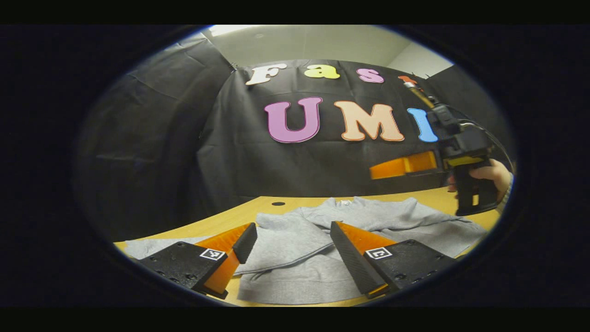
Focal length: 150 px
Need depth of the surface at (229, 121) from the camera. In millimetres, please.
732 mm
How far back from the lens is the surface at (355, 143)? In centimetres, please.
69.6 cm
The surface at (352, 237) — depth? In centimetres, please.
10.2 cm
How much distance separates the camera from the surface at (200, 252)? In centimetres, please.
6.7 cm
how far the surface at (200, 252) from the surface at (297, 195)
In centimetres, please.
63.5 cm
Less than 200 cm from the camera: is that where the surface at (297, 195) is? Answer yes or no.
Yes
